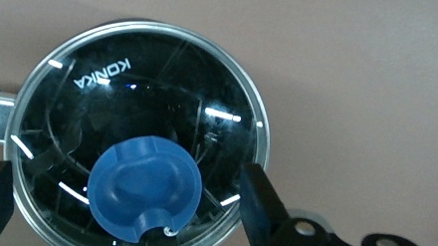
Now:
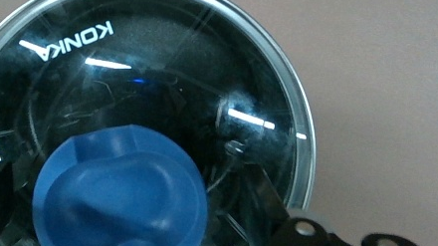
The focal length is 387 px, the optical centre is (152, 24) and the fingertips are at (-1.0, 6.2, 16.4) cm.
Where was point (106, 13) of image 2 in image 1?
[123, 50]
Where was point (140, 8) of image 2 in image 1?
[148, 45]
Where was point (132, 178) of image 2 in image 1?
[152, 169]
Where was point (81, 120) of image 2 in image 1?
[105, 125]
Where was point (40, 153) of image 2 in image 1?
[75, 152]
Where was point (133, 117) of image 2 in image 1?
[144, 122]
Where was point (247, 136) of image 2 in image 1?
[220, 129]
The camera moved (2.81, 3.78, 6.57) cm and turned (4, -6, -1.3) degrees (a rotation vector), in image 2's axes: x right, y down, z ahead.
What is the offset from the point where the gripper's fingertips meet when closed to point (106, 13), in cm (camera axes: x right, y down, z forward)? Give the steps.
Match in image 1: (123, 50)
Lens distortion: small
Without the rotation = (123, 50) rotated by (-4, 6, 1.3) degrees = (163, 77)
Disparity in y = 77 - 13 = 64 px
Pixels from centre = 77 - 24 = 53 px
Depth = (focal length * move down - pixels from centre * move ahead) / disparity = (387 * 3.78 - 53 * 6.57) / 64 = (1462.86 - 348.21) / 64 = 1114.65 / 64 = 17.4 cm
Right of the camera = (x - centre x) * depth / focal length = (106 - 152) * 17.4 / 387 = -2.1 cm
Down from the camera = (y - centre y) * depth / focal length = (13 - 24) * 17.4 / 387 = -0.5 cm
Offset = (right, down, depth) - fingertips = (-2.1, -0.5, 17.4) - (-1.0, 6.2, 16.4) = (-1.1, -6.7, 1.0) cm
Is that point where the fingertips would close? no
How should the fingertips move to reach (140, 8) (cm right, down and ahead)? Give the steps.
Match in image 1: (148, 45)
Lens distortion: small
Without the rotation = (148, 45) rotated by (-4, 6, 1.3) degrees = (188, 73)
Disparity in y = 73 - 8 = 65 px
Pixels from centre = 73 - 24 = 49 px
Depth = (focal length * move down - pixels from centre * move ahead) / disparity = (387 * 3.78 - 49 * 6.57) / 65 = (1462.86 - 321.93) / 65 = 1140.93 / 65 = 17.6 cm
Right of the camera = (x - centre x) * depth / focal length = (140 - 152) * 17.6 / 387 = -0.5 cm
Down from the camera = (y - centre y) * depth / focal length = (8 - 24) * 17.6 / 387 = -0.7 cm
Offset = (right, down, depth) - fingertips = (-0.5, -0.7, 17.6) - (-1.0, 6.2, 16.4) = (0.5, -6.9, 1.2) cm
Is that point where the fingertips would close? no
